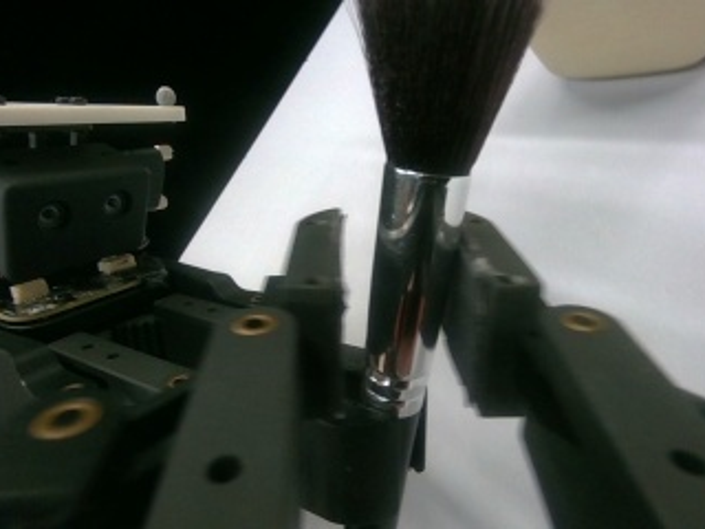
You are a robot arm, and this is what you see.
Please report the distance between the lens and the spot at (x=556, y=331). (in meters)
Around 0.071 m
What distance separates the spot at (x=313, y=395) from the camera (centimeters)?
Around 7.7 cm
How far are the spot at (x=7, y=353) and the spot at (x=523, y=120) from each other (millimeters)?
Around 226 mm
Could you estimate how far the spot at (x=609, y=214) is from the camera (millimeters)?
Around 178 mm
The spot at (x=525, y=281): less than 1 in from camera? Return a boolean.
False
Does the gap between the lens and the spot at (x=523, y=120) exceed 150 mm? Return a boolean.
True
